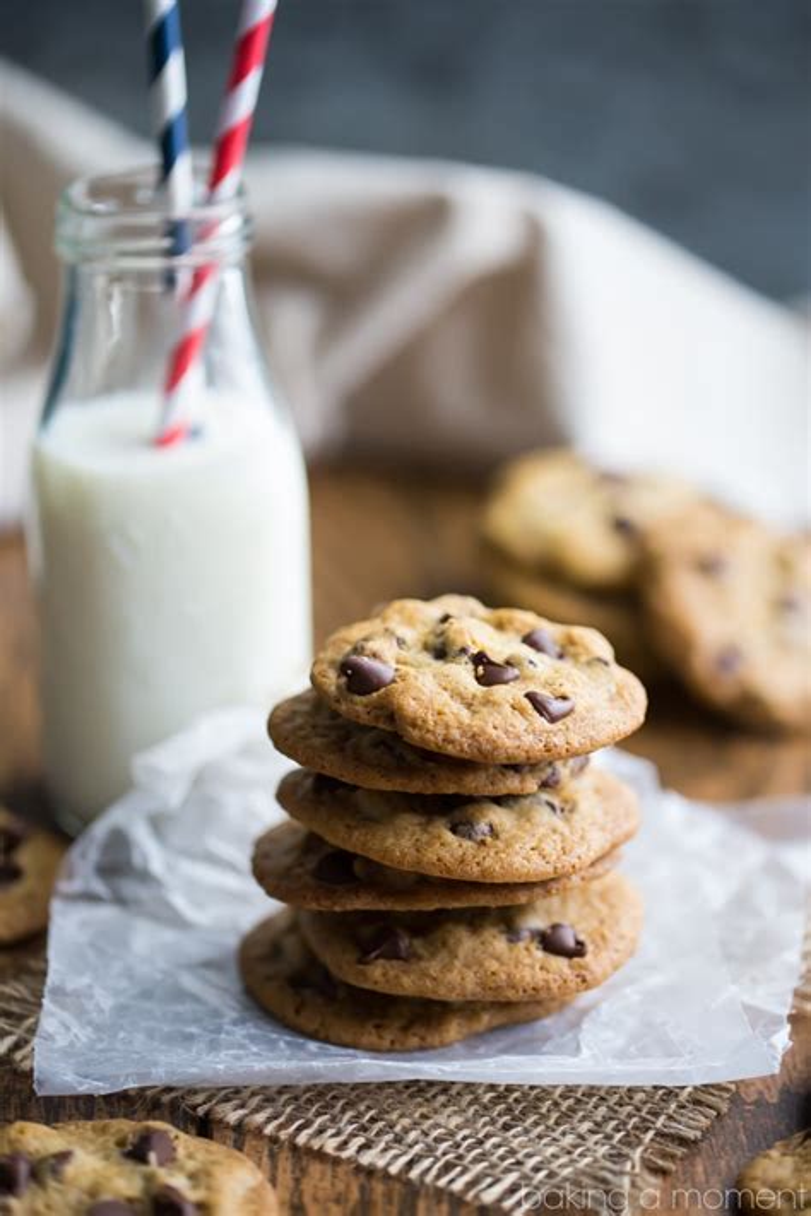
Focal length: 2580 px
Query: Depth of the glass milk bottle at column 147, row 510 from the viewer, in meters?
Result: 0.569 meters
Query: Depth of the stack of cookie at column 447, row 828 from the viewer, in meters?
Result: 0.491 meters
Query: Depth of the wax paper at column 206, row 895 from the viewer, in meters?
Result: 0.564 meters
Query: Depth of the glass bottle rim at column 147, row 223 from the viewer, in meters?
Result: 0.560 meters
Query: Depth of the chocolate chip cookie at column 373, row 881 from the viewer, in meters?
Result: 0.501 meters
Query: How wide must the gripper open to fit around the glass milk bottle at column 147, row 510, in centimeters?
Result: 6.1 centimeters
